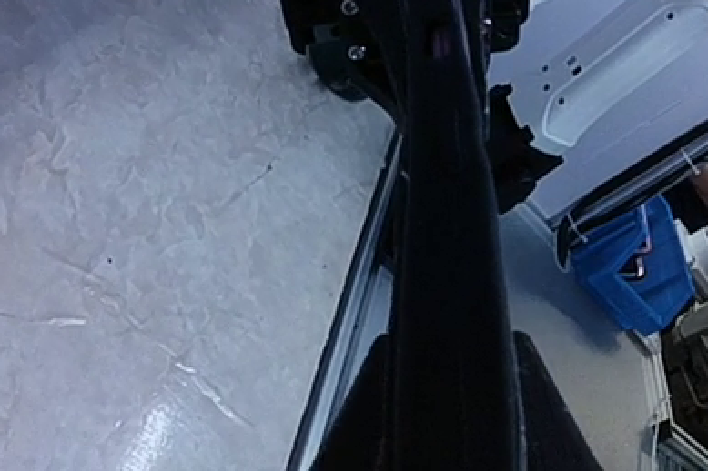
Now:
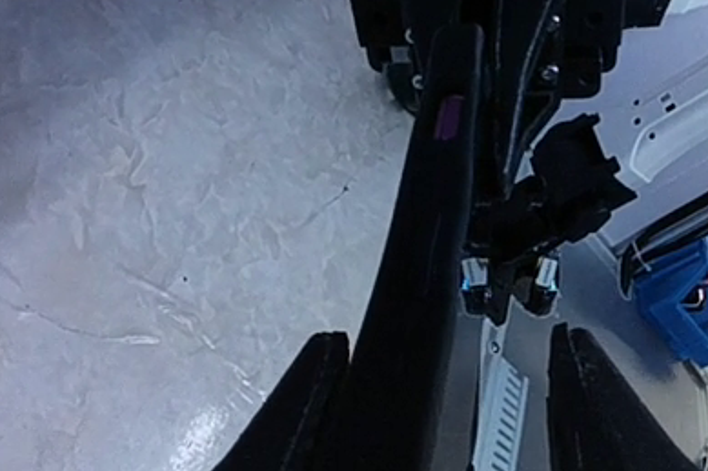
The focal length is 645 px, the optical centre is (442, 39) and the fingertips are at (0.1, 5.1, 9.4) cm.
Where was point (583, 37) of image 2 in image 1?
out of view
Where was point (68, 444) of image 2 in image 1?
[1, 428]
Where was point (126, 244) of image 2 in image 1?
[50, 227]
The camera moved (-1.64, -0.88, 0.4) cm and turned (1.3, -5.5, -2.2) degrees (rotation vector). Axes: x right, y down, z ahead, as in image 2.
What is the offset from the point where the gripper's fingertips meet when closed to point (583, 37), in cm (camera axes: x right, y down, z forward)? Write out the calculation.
In image 1: out of view, so can't triangulate
Depth by eye: about 23.6 cm
Right of the camera = (x - centre x) * depth / focal length = (583 - 442) * 23.6 / 645 = 5.2 cm
Down from the camera = (y - centre y) * depth / focal length = (37 - 39) * 23.6 / 645 = -0.1 cm
From the fingertips = (right, down, depth) - fingertips = (5.2, -0.1, 23.6) - (0.1, 5.1, 9.4) = (5.1, -5.2, 14.2) cm
Would the fingertips close on that exact spot? no
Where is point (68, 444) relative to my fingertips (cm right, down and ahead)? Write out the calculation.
In image 1: (1, 428)
Lens distortion: large, but it has little effect on this depth
Corrected for the turn = (1, 428) rotated by (-1.3, 5.5, 2.2) degrees = (68, 409)
Disparity in y = 409 - 444 = -35 px
Pixels from centre = 409 - 39 = 370 px
Depth = (focal length * move down - pixels from centre * move ahead) / disparity = (645 * (-0.88) - 370 * 0.4) / (-35) = (-567.6 - 148) / (-35) = -715.6 / (-35) = 20.4 cm
Right of the camera: about -16.0 cm
Down from the camera: about 17.3 cm
From the fingertips = (right, down, depth) - fingertips = (-16.0, 17.3, 20.4) - (0.1, 5.1, 9.4) = (-16.1, 12.2, 11.0) cm
Would the fingertips close on that exact spot? no
